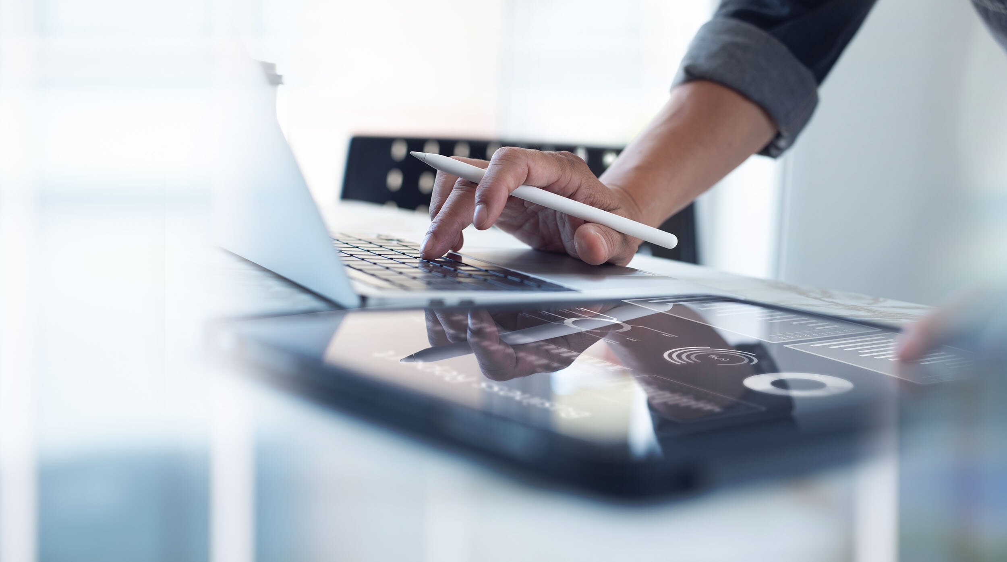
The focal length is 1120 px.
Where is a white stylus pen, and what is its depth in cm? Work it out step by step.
Pixel: (555, 202)
Endpoints: (410, 152), (678, 243)
Size in pixels = √((678 − 410)² + (243 − 152)²) = 283 px
Actual size ≈ 16.5 cm
Depth = focal length × actual size ÷ size in pixels = 1120 × 16.5 ÷ 283 = 65.3 cm
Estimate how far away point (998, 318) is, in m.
0.46
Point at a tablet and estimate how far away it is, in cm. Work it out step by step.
Pixel: (609, 382)
Endpoints: (242, 357), (962, 377)
Size in pixels = √((962 − 242)² + (377 − 357)²) = 720 px
Actual size ≈ 26.8 cm
Depth = focal length × actual size ÷ size in pixels = 1120 × 26.8 ÷ 720 = 41.7 cm
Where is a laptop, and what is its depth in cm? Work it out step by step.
Pixel: (376, 261)
Endpoints: (218, 176), (706, 293)
Size in pixels = √((706 − 218)² + (293 − 176)²) = 502 px
Actual size ≈ 26.7 cm
Depth = focal length × actual size ÷ size in pixels = 1120 × 26.7 ÷ 502 = 59.6 cm
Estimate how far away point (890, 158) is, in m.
1.50
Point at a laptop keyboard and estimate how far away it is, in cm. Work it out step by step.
Pixel: (427, 272)
Endpoints: (340, 254), (568, 290)
Size in pixels = √((568 − 340)² + (290 − 254)²) = 231 px
Actual size ≈ 12.9 cm
Depth = focal length × actual size ÷ size in pixels = 1120 × 12.9 ÷ 231 = 62.5 cm
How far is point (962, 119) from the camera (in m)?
1.39
